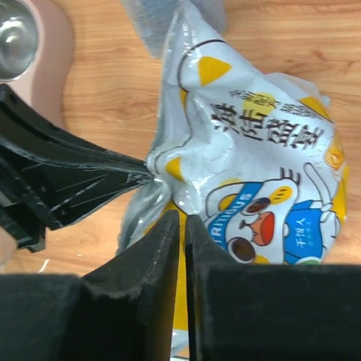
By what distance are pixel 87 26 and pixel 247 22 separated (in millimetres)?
238

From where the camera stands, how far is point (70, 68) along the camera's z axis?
500 millimetres

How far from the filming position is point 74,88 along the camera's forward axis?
0.501 m

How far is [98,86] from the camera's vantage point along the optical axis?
490mm

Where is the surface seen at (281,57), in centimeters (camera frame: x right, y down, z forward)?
(13.4, -16.2, 41.9)

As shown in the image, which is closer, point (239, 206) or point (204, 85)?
point (204, 85)

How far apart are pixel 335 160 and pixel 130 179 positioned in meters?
0.183

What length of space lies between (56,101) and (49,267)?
26.7cm

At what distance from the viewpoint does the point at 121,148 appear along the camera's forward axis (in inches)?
19.22

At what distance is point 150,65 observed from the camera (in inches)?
18.35

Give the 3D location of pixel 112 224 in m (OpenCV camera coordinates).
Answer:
(-0.104, 0.068, 0.502)

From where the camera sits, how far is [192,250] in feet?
0.305

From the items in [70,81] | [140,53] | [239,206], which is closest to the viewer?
[239,206]

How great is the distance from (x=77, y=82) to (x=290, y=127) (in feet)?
1.195

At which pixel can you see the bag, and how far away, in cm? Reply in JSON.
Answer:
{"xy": [255, 143], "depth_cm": 24.4}

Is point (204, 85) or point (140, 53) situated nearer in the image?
point (204, 85)

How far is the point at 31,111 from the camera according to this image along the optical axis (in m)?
0.215

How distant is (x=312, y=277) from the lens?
33 mm
